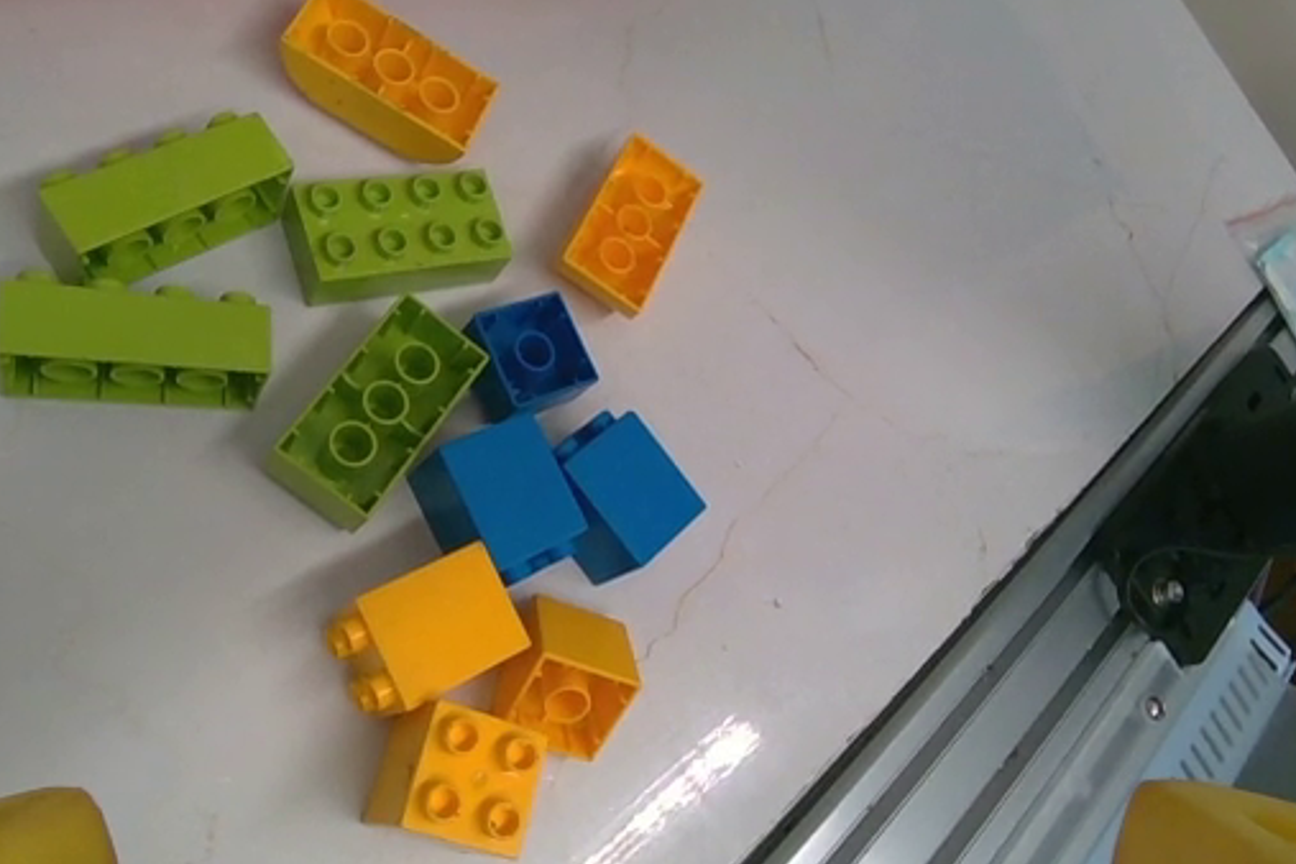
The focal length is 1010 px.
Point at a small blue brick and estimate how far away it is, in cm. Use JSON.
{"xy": [635, 497], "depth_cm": 29.7}
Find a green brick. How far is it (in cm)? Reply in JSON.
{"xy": [374, 236], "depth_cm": 29.7}
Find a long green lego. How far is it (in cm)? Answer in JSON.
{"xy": [364, 433], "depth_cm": 27.5}
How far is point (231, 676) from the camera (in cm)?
26.3
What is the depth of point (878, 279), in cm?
41.7
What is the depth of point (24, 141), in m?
0.28
